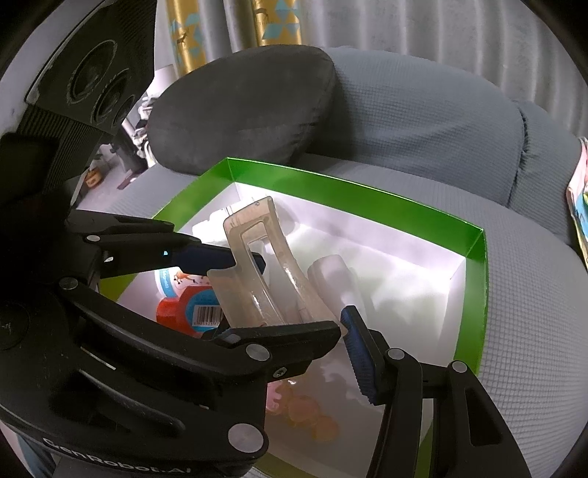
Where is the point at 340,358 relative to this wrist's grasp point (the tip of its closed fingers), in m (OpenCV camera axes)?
(0.035, 0.043, 0.025)

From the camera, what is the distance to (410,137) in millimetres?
314

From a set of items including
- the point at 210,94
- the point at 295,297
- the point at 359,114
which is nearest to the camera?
the point at 295,297

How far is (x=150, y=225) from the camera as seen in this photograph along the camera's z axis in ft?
0.367

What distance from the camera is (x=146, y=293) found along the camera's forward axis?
190 mm

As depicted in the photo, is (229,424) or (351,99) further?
(351,99)

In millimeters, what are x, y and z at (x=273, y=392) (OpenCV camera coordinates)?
(-11, 83, 116)

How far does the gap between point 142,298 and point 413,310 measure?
252mm

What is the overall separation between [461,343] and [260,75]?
395 millimetres

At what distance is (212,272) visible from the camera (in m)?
0.114

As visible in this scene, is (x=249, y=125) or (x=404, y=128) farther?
(x=404, y=128)

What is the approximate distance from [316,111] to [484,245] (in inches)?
8.43

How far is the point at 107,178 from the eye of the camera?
4.903ft

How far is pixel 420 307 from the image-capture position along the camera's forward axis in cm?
17.1

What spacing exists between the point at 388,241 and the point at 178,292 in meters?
0.190

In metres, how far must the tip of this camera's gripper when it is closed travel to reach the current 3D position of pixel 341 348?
0.059

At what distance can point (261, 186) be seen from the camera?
240mm

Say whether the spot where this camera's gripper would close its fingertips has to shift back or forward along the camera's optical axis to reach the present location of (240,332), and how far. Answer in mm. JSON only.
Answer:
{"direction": "back", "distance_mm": 67}

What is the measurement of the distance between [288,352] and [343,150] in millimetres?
397

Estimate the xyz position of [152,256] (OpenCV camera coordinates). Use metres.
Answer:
(-0.070, 0.002, 0.099)

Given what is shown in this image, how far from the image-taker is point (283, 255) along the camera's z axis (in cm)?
11.9

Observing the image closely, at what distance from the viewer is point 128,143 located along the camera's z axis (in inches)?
35.47

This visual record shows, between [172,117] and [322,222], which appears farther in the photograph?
[172,117]

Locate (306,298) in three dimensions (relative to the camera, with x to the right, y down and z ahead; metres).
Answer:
(0.007, 0.022, 0.107)

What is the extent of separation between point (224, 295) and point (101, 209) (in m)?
1.739

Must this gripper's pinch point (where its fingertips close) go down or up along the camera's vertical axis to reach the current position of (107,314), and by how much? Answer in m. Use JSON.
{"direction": "up", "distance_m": 0.020}

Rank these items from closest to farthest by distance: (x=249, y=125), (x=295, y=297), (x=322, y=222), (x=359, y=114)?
1. (x=295, y=297)
2. (x=322, y=222)
3. (x=249, y=125)
4. (x=359, y=114)
